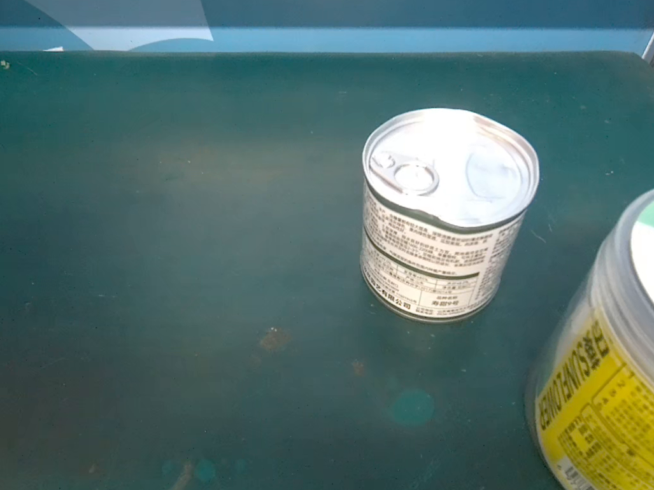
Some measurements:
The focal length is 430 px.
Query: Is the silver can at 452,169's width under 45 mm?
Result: No
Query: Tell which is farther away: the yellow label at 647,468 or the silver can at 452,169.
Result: The silver can
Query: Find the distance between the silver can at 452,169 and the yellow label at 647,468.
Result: 12.7 cm
